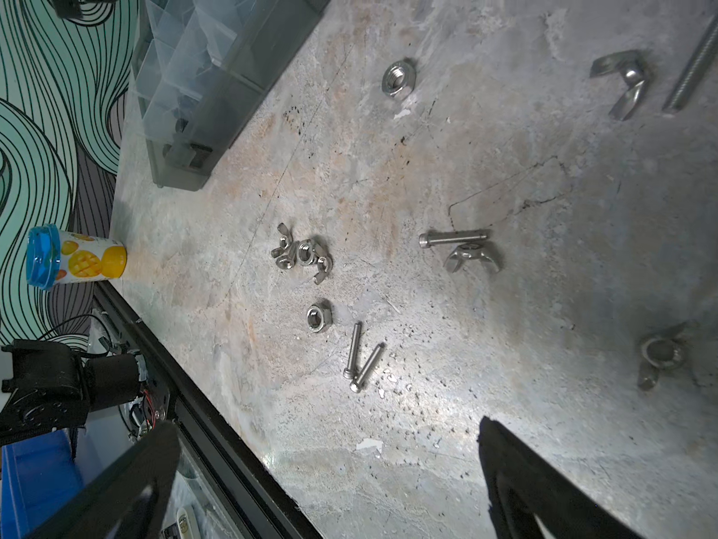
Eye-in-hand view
Estimate how much forward motion is left before the fingertips come level with the silver nut at (x=398, y=79). Measure in inches.
Answer: 6.4 inches
What is the distance that the fingertips are from the longer screw at (x=359, y=380) in inches?
Answer: 4.4 inches
How big is the sideways gap from the hand to the silver nut at (x=398, y=79), and which way in inches?
Answer: right: 1.9 inches
